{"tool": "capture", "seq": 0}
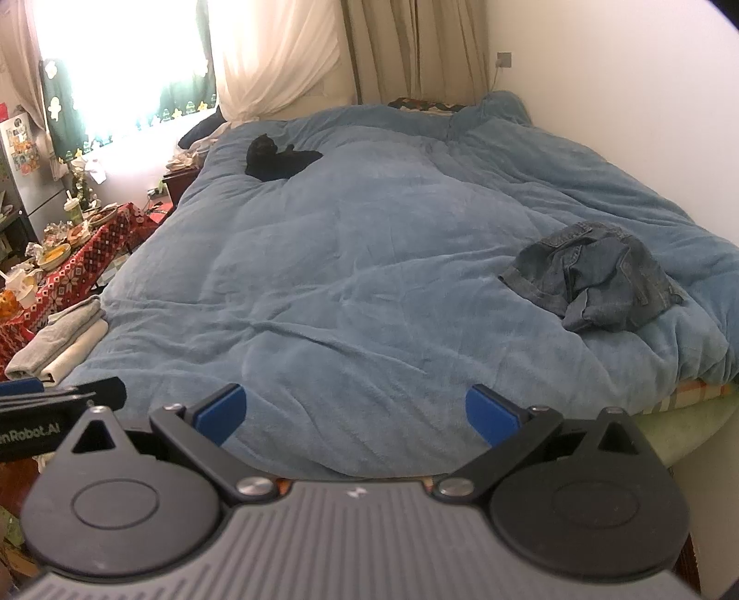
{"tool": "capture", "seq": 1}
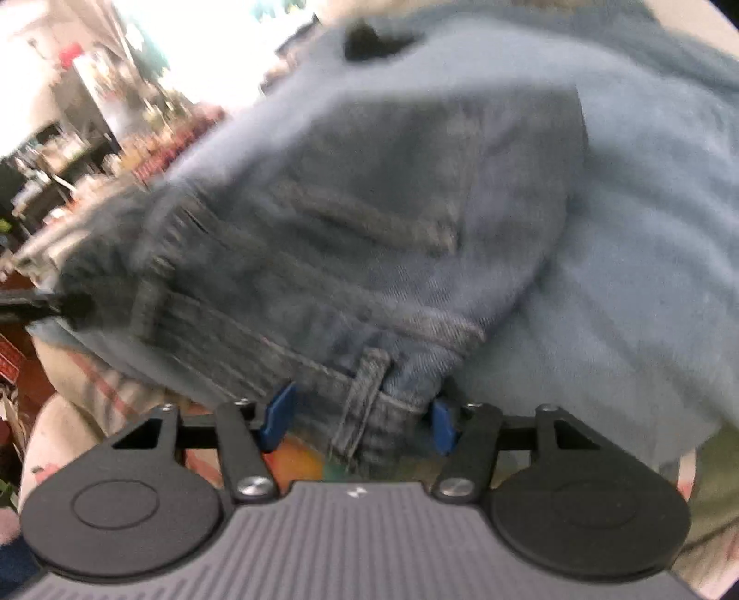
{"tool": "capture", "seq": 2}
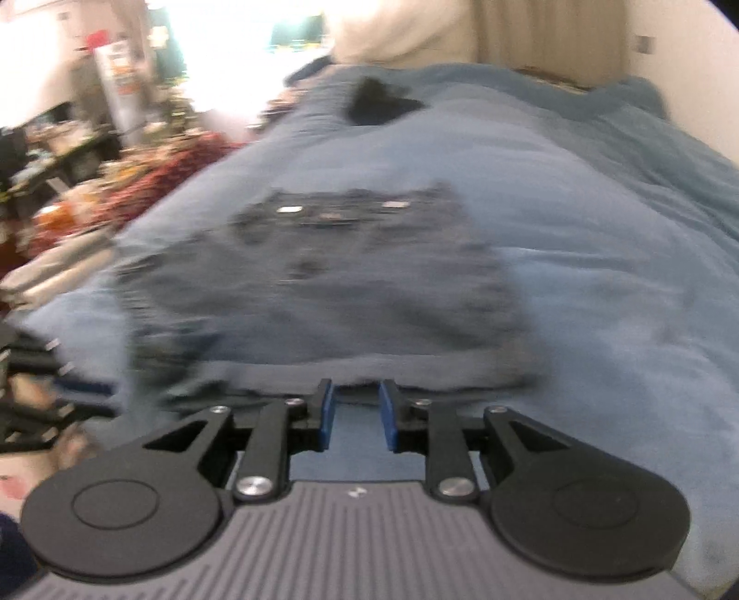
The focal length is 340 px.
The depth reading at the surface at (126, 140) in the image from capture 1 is 2.259 m.
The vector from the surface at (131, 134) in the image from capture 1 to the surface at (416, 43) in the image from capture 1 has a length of 2.607 m.
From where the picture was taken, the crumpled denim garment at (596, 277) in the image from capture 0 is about 0.477 m away.
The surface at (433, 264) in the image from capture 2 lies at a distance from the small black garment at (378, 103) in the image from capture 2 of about 1.037 m.
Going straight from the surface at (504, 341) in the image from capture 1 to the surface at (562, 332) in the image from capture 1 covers 0.036 m.
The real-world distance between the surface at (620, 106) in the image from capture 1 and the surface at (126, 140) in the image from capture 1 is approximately 3.276 m.
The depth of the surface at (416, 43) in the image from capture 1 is 0.951 m.
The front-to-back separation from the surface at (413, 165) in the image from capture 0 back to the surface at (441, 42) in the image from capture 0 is 0.534 m.
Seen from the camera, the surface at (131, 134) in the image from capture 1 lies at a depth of 2.276 m.
